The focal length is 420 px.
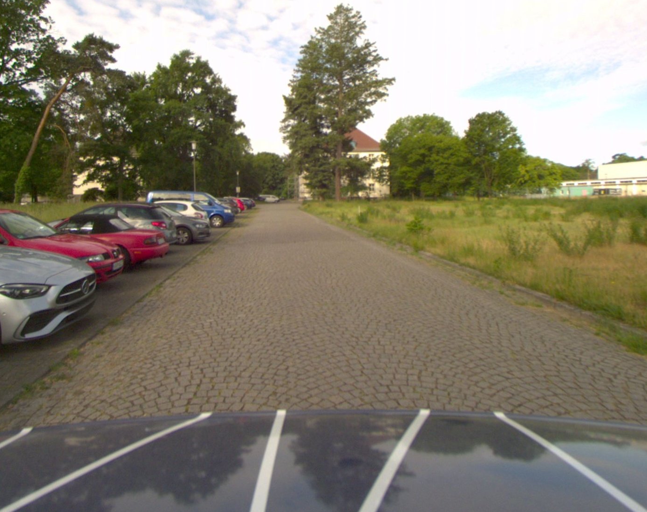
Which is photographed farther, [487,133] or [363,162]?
[363,162]

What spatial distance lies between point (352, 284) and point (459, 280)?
228 centimetres

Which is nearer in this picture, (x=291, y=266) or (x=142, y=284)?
(x=142, y=284)

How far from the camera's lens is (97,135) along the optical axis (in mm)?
43760

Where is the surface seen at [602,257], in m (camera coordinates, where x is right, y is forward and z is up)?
(6.20, 10.32, 0.04)

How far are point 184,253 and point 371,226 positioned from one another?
8.67 metres

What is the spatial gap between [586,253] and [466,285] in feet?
12.1

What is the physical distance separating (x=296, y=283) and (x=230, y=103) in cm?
6788

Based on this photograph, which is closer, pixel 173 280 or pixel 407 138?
pixel 173 280

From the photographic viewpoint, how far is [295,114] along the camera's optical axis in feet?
203

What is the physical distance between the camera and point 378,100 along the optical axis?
5868cm

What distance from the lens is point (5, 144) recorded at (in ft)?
125

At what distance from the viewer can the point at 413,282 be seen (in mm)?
8168

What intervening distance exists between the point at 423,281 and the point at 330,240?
23.3 ft

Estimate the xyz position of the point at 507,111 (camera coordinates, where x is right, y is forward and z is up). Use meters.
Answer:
(22.44, 52.87, 17.94)

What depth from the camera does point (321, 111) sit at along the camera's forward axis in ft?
196

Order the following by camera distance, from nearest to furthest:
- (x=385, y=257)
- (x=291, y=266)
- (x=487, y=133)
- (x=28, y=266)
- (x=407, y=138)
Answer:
(x=28, y=266) → (x=291, y=266) → (x=385, y=257) → (x=487, y=133) → (x=407, y=138)

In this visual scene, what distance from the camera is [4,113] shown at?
128 ft

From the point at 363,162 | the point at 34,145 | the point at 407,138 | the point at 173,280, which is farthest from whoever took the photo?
the point at 407,138

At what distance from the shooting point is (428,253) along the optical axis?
11.5m

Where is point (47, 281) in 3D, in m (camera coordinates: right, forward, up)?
(-3.14, 4.61, -0.30)

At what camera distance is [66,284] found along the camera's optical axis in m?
4.74

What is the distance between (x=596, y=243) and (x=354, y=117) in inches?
1951
